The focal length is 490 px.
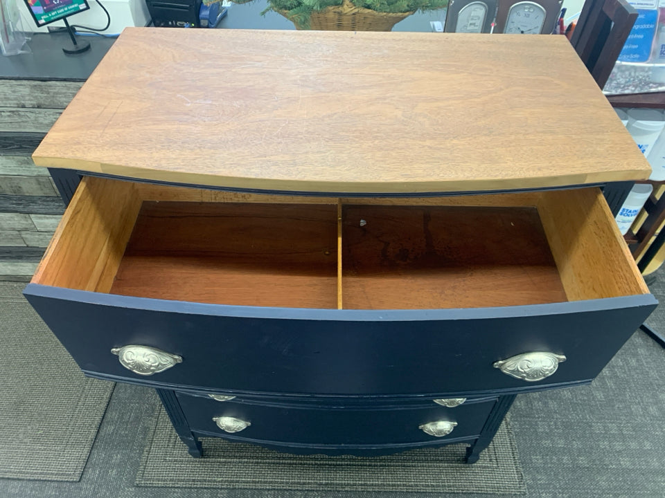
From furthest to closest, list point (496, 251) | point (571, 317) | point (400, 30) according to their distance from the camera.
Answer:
point (400, 30) → point (496, 251) → point (571, 317)

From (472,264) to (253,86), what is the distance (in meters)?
0.46

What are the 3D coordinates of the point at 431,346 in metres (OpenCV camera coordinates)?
(0.11, 0.11, 0.56)

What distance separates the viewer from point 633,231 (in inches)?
47.3

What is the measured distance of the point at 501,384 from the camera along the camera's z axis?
0.66 metres

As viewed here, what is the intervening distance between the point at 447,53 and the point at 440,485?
0.83m

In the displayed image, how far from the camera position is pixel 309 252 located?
854 millimetres

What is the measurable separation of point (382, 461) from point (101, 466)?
59 centimetres

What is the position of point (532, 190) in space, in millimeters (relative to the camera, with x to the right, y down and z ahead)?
(251, -73, 613)

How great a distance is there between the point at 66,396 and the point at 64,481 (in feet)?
0.63

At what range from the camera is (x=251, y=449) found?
1.05 metres

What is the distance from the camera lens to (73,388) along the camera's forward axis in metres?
1.13

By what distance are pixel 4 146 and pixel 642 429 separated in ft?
4.90

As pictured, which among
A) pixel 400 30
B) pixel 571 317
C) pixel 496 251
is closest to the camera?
pixel 571 317

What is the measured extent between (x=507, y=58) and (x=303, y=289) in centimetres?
49

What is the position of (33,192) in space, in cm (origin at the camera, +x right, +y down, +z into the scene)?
(-67, -13, 110)

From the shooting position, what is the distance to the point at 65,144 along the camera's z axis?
23.8 inches

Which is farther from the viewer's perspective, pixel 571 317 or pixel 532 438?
pixel 532 438

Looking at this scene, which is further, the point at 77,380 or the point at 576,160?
the point at 77,380

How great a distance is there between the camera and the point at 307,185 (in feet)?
1.90

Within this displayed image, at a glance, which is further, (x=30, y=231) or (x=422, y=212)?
(x=30, y=231)

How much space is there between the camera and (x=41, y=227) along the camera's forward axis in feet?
3.85

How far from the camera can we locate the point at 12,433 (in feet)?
3.47
